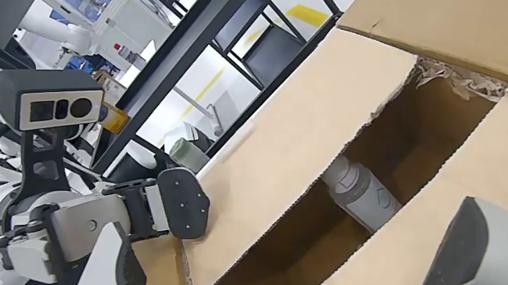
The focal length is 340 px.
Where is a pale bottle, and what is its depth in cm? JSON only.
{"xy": [359, 194], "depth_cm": 26.2}
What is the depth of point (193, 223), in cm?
26.8
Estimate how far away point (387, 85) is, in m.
0.204
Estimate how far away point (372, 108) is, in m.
0.204
